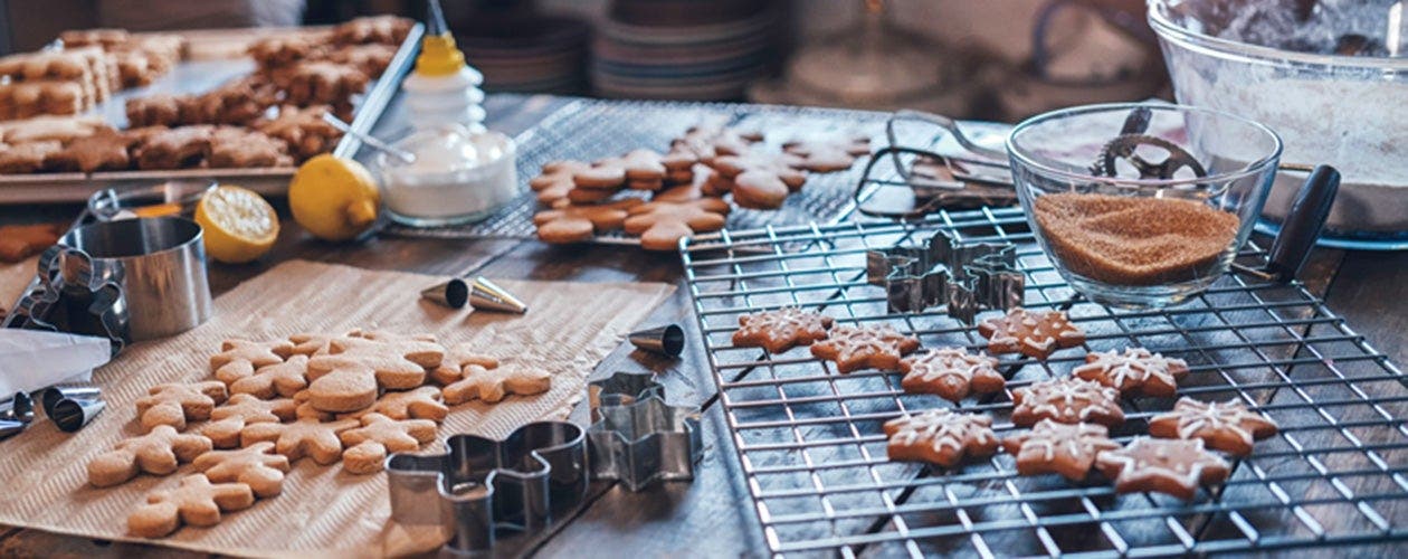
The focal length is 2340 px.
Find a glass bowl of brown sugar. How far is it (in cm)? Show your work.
Position in the image: (1142, 195)
Edge pixels: (1018, 195), (1266, 195)
Size in pixels = 1266 - 1018 = 248 px
Real size: about 12.4 cm
Depth = focal length * real size / size in pixels = 2340 * 12.4 / 248 = 117.0 cm
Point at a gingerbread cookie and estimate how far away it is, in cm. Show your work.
Position in the image: (1214, 424)
Edge pixels: (1149, 419), (1276, 429)
Size in pixels = sqrt((1276 - 1149)^2 + (429 - 419)^2) = 127 px
Real size: about 5.6 cm
Depth = focal length * real size / size in pixels = 2340 * 5.6 / 127 = 103.2 cm
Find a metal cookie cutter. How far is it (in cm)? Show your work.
Position in the image: (491, 483)
Edge pixels: (391, 505), (586, 461)
Size in pixels = sqrt((586 - 391)^2 + (505 - 461)^2) = 200 px
Real size: about 8.7 cm
Depth = focal length * real size / size in pixels = 2340 * 8.7 / 200 = 101.8 cm
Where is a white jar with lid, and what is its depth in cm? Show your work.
Position in the image: (449, 177)
Edge pixels: (382, 189), (514, 163)
Size in pixels = sqrt((514 - 382)^2 + (189 - 163)^2) = 135 px
Real size: about 8.2 cm
Depth = focal length * real size / size in pixels = 2340 * 8.2 / 135 = 142.1 cm
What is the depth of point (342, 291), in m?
1.324
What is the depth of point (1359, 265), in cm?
128.7
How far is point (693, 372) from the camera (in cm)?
116.7
